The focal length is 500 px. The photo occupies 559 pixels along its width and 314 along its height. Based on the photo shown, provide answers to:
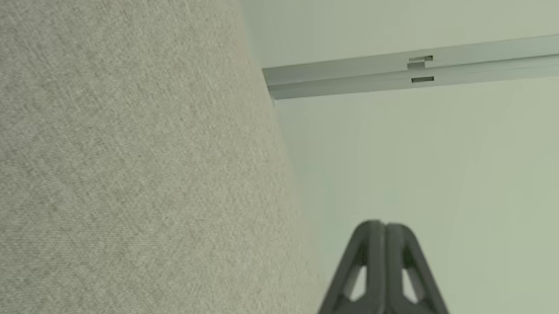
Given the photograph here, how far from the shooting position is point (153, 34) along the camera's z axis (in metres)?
0.214

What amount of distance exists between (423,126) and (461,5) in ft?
0.650

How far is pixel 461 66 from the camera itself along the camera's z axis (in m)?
0.699

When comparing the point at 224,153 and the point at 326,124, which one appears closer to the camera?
the point at 224,153

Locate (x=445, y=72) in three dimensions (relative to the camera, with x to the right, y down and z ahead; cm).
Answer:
(24.5, -12.6, 71.0)

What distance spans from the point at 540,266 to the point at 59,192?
94.7 centimetres

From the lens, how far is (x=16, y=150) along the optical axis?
0.496 feet

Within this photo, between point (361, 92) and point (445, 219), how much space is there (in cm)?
30.1

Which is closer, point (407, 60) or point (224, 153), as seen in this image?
point (224, 153)

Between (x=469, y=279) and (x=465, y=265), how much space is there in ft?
0.144

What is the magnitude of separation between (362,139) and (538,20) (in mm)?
317

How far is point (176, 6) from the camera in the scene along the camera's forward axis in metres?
0.231

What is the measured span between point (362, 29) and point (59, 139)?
586 millimetres

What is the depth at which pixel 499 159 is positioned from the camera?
77.0 cm

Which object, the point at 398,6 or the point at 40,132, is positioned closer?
the point at 40,132

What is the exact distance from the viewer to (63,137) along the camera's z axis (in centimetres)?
16.6

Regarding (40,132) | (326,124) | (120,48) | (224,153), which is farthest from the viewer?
(326,124)

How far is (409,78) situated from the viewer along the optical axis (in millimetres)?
725

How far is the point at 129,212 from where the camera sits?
0.189 m

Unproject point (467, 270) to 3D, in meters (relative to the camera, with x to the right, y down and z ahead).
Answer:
(0.380, 0.229, 0.937)

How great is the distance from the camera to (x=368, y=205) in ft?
2.939

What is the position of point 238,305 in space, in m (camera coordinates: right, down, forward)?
(-0.021, 0.078, 0.258)

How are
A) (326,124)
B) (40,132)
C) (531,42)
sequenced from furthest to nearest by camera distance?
(326,124) > (531,42) > (40,132)
